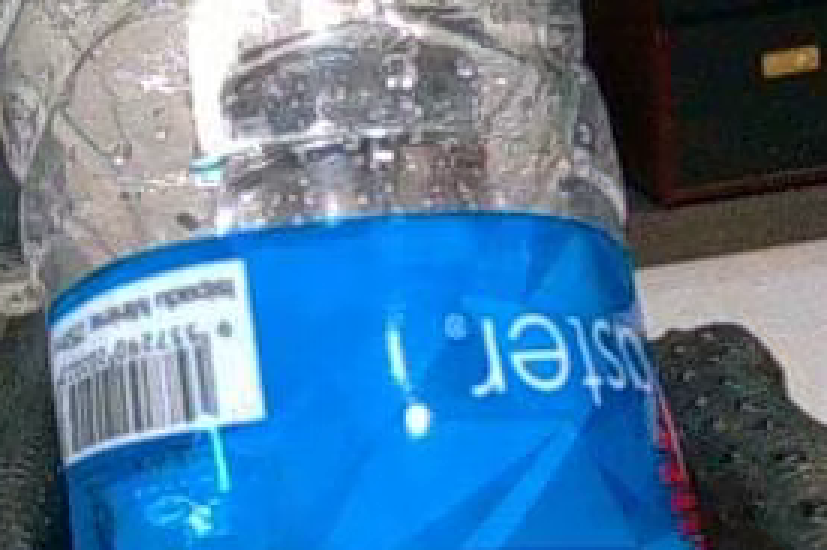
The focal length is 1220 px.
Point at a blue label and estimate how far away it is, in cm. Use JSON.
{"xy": [368, 446], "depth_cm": 6.8}
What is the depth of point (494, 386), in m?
0.071
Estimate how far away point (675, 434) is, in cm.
8.3
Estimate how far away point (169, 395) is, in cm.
7.0
